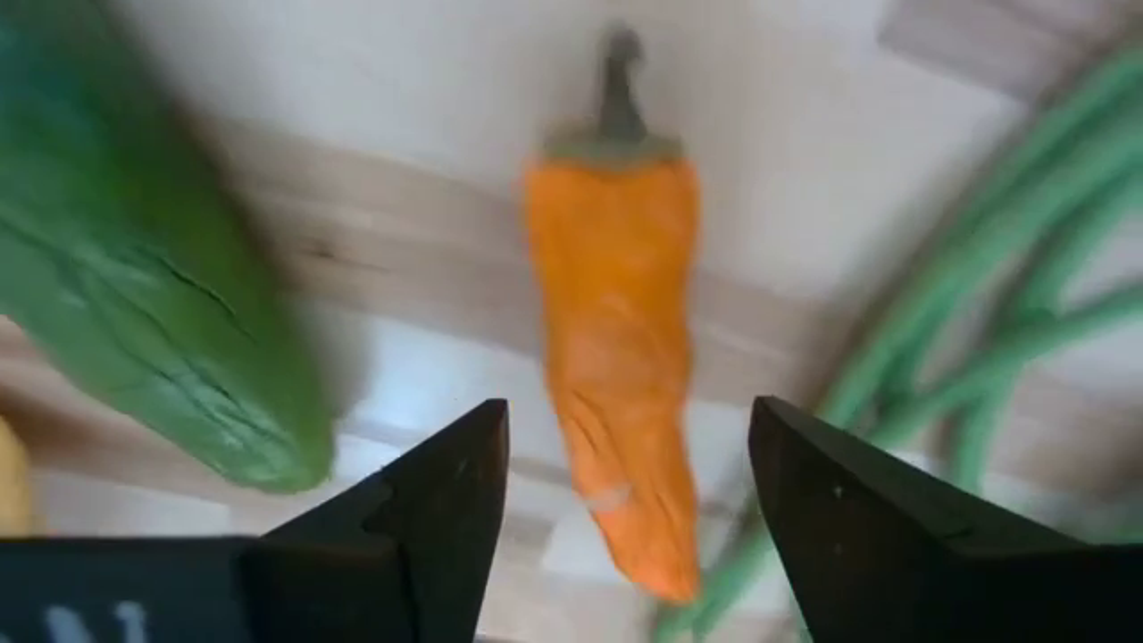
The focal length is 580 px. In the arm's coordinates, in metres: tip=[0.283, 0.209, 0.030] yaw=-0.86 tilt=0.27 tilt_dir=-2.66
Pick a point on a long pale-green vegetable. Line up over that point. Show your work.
Long pale-green vegetable: pixel (1061, 190)
Spot straight below the gripper: (633, 384)
Offset right in the picture ≈ 0.085 m
Offset up in the picture ≈ 0.033 m
Picture right, in the arm's axes = (cos(yaw), sin(yaw)) = (cos(-0.86), sin(-0.86)) = (0.652, -0.758)
Picture up, in the arm's axes = (-sin(yaw), cos(yaw)) = (0.758, 0.652)
Move = offset right × picture right + offset up × picture up = 0.085 × (0.652, -0.758) + 0.033 × (0.758, 0.652) = (0.080, -0.043) m
New position = tip + move = (0.283, 0.209) + (0.080, -0.043) = (0.363, 0.166) m
Length of the move = √(0.080² + (-0.043)²) = 0.091 m
Already lined up (within 0.02 m)? 0.091 ≥ 0.02, so no
